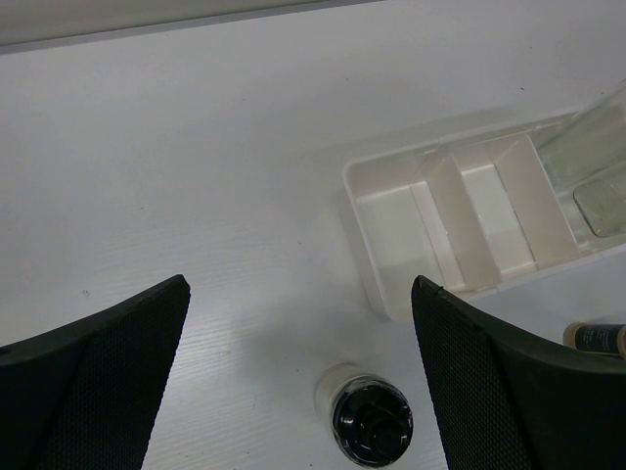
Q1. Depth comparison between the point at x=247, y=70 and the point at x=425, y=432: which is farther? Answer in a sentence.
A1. It's the point at x=247, y=70.

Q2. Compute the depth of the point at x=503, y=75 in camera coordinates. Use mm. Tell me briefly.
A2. Roughly 479 millimeters from the viewpoint.

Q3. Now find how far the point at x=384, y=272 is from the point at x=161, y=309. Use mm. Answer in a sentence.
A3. I get 304 millimeters.

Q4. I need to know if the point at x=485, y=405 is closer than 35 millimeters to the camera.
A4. no

